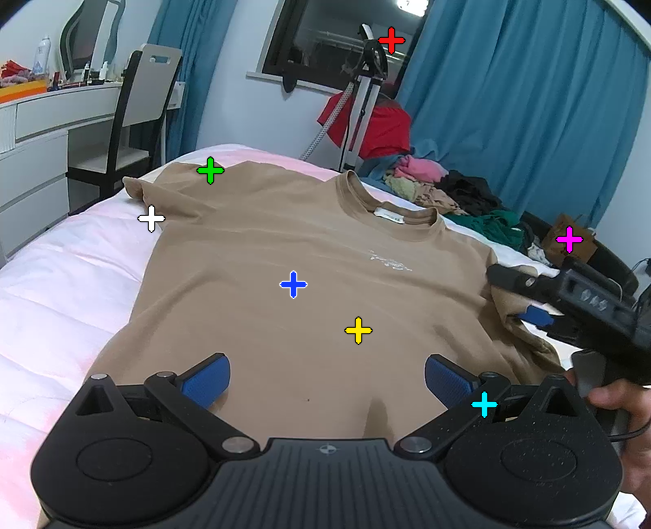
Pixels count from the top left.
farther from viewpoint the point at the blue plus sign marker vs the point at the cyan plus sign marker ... the point at the blue plus sign marker
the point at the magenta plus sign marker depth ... 1321 mm
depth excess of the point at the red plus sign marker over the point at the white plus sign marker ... 1046 mm
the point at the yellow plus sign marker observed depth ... 244 mm
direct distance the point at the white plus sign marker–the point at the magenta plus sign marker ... 1916 mm
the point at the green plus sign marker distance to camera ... 403 mm
